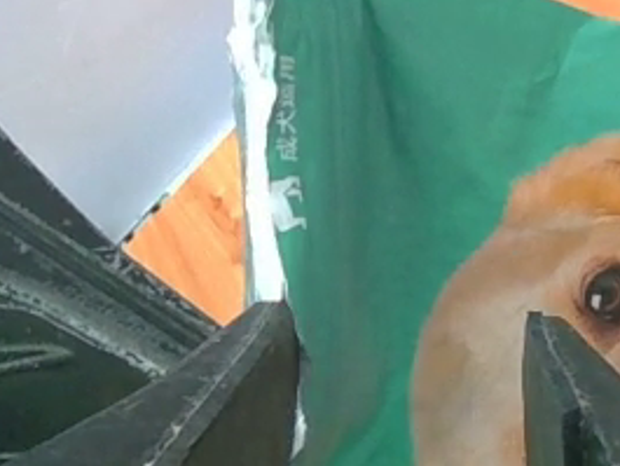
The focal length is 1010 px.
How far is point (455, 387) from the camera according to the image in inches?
8.07

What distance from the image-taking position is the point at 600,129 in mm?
196

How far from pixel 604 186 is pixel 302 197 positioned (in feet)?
0.242

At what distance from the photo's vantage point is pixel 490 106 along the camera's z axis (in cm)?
19.0

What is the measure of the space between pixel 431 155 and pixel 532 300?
3.8 cm

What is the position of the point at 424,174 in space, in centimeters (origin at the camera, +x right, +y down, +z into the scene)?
(2.2, -1.1, 19.1)

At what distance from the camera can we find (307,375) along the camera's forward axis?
164 millimetres

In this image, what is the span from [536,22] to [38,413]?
0.115 meters

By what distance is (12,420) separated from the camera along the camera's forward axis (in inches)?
7.07

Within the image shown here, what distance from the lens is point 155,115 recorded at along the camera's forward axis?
767 millimetres

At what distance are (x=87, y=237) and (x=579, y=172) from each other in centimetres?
9.4

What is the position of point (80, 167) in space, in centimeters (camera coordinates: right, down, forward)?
(-16.5, -4.9, 76.8)

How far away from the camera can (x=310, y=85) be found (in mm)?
159

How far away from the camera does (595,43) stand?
7.63 inches

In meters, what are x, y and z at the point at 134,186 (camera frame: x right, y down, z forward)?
(-0.131, -0.037, 0.798)

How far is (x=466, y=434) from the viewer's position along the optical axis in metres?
0.205
